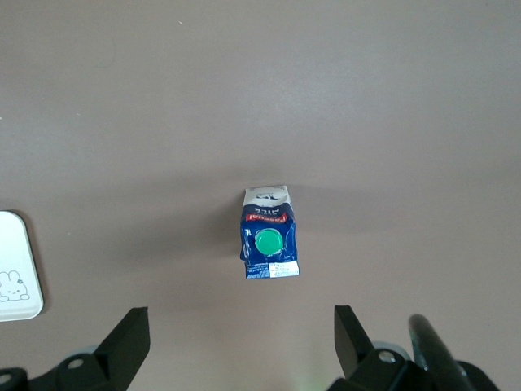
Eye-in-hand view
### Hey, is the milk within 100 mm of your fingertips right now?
No

